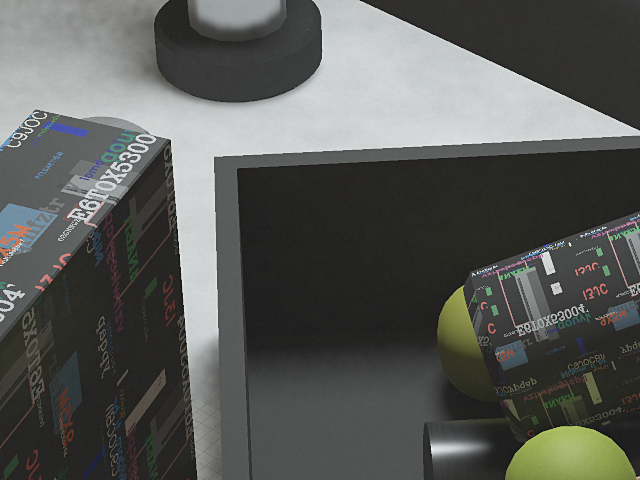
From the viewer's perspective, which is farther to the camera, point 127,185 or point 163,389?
point 163,389

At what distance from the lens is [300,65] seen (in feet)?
4.607

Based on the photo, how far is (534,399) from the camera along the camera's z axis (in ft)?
3.181

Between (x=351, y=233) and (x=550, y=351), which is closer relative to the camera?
(x=550, y=351)

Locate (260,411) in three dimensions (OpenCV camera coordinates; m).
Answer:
(-0.032, 0.093, 1.152)

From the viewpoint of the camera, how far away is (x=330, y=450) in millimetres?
1126

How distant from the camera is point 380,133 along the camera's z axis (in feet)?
4.496

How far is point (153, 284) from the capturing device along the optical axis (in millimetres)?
850

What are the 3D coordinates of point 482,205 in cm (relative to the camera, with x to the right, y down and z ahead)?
(8.8, -1.9, 115.6)

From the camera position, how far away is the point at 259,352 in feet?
3.911

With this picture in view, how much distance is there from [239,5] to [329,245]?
0.892ft

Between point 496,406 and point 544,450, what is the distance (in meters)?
0.213

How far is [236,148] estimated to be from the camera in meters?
1.361

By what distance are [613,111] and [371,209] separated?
400 millimetres

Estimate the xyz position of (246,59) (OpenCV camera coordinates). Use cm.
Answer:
(-4.8, -11.7, 138.3)

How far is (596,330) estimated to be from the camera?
37.86 inches

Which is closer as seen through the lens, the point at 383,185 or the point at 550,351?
the point at 550,351

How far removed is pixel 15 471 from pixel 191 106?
2.148 ft

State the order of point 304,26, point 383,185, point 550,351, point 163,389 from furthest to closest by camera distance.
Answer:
1. point 304,26
2. point 383,185
3. point 550,351
4. point 163,389

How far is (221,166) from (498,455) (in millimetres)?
228

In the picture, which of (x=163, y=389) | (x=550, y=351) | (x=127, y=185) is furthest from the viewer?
(x=550, y=351)

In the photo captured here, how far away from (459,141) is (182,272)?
0.216 meters

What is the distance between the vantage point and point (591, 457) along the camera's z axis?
931mm
